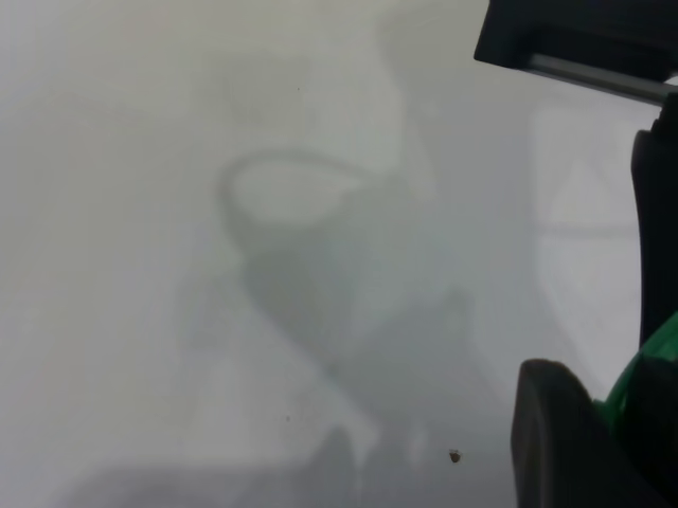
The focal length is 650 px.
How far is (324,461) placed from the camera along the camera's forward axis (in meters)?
0.24

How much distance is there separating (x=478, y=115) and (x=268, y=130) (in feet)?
0.33

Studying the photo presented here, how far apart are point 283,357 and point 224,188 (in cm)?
7.5

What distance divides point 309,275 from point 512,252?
91 mm

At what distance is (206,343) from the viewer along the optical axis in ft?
0.79

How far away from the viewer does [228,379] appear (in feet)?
0.78

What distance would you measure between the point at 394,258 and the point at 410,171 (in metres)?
0.04

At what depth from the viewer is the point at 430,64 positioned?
314mm

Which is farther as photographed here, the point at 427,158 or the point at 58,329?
the point at 427,158

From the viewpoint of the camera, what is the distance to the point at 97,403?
0.23m

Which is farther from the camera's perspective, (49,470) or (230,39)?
(230,39)

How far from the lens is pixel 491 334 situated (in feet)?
0.88

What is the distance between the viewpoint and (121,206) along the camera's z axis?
25.5 centimetres

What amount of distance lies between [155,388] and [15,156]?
10.7 cm

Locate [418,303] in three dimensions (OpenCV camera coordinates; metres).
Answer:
(0.030, 0.017, 0.266)

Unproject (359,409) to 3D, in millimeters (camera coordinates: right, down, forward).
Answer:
(5, 56, 245)

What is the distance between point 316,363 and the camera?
0.25 metres

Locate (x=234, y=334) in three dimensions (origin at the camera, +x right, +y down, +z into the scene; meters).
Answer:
(-0.042, 0.028, 0.245)

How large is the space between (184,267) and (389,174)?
0.321ft

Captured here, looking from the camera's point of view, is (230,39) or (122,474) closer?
(122,474)

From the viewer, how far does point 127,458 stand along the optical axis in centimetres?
22.2
